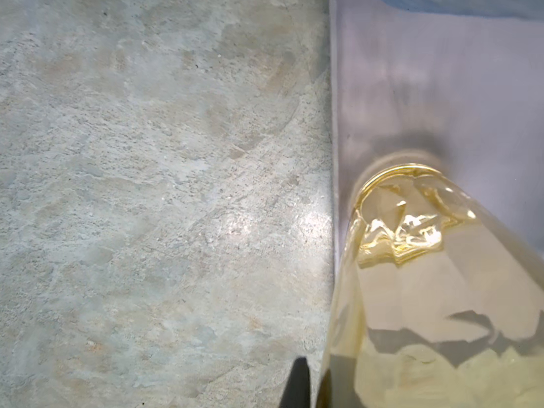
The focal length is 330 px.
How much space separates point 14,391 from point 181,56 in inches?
10.94

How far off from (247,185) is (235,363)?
0.435 feet

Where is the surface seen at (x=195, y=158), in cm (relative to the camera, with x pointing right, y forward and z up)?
(-4.1, 18.9, 2.4)

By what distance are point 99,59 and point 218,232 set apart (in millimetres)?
104

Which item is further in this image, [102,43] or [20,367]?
[20,367]

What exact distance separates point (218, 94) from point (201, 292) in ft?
0.398

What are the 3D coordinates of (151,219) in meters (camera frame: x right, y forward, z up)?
(-0.069, 0.209, -0.008)

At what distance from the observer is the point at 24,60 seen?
0.179 metres

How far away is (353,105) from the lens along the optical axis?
163mm

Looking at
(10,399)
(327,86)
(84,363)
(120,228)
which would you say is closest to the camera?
(327,86)

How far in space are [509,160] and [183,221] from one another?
7.35 inches

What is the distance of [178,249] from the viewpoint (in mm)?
217

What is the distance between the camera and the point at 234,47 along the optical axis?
16.2 cm

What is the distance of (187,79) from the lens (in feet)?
0.563

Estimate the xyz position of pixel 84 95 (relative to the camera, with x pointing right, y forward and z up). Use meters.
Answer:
(-0.095, 0.183, 0.053)

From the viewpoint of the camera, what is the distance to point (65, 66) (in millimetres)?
177

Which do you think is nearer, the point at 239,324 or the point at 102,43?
the point at 102,43

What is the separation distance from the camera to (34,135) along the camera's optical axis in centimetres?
19.6

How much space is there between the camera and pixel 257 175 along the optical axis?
0.189 meters

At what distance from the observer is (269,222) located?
0.200 m

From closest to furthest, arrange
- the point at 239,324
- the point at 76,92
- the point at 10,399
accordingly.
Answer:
the point at 76,92
the point at 239,324
the point at 10,399

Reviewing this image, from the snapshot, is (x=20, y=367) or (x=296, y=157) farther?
(x=20, y=367)
